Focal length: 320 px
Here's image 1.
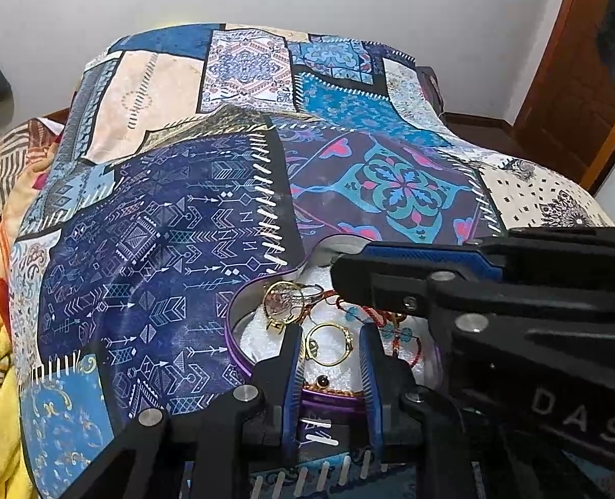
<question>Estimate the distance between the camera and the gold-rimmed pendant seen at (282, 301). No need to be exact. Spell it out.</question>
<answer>Fifteen centimetres</answer>
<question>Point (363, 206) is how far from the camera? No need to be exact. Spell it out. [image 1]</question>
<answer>Twenty-four centimetres</answer>
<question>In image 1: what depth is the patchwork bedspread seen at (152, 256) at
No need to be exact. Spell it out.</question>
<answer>Eighteen centimetres</answer>
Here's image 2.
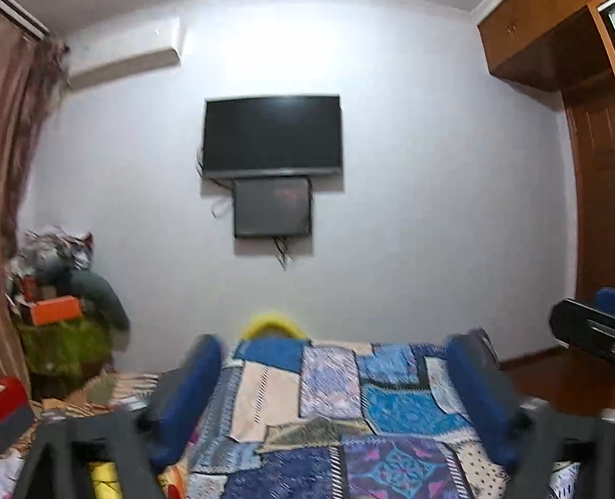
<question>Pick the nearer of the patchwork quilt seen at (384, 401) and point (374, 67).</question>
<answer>The patchwork quilt seen at (384, 401)</answer>
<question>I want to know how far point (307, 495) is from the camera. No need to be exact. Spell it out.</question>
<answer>Thirty-eight centimetres</answer>
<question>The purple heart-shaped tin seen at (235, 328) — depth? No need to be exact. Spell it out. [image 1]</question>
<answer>Fourteen centimetres</answer>
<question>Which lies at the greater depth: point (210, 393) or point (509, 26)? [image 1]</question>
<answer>Point (509, 26)</answer>
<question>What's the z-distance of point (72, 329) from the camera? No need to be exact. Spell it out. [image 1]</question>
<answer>Sixteen centimetres</answer>
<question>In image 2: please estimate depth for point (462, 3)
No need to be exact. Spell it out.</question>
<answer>One hundred fifty-two centimetres</answer>
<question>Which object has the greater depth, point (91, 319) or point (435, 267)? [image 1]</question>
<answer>Point (91, 319)</answer>
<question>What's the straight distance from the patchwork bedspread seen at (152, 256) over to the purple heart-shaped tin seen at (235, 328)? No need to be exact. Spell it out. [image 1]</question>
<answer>Eight centimetres</answer>
